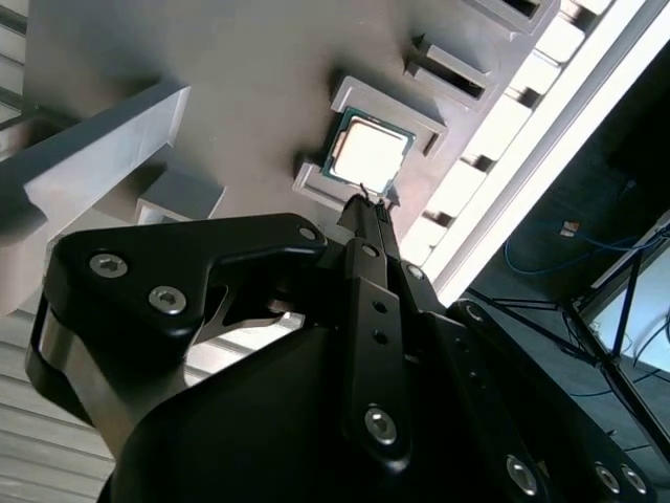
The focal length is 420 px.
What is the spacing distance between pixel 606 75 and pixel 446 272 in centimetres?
13.9

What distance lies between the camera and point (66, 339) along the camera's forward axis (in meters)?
0.076

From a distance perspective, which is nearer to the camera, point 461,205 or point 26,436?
point 461,205

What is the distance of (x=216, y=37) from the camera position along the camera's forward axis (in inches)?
7.65

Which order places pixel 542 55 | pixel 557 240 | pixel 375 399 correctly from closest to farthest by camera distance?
pixel 375 399
pixel 542 55
pixel 557 240

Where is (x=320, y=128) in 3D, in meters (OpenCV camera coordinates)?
(-0.007, -0.063, 0.217)

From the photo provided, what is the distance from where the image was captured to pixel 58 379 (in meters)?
0.083

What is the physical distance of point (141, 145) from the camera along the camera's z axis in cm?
18.1

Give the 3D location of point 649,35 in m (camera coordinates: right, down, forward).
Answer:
(0.151, -0.103, 0.197)

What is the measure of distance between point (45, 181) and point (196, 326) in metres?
0.075

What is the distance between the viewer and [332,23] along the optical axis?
190mm

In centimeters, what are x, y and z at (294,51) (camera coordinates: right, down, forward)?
(-1.9, -9.4, 19.7)

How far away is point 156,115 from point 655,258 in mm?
1337

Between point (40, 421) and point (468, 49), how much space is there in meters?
0.445

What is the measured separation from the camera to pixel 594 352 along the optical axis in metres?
1.054

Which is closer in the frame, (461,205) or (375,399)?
(375,399)

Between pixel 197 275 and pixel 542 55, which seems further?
pixel 542 55

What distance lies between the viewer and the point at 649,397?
5.298 ft

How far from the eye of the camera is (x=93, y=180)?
14.4 centimetres

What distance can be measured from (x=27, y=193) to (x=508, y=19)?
0.592ft

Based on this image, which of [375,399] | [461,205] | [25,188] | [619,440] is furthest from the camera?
[619,440]

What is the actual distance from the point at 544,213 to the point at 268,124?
1176 mm

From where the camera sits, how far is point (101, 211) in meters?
0.248
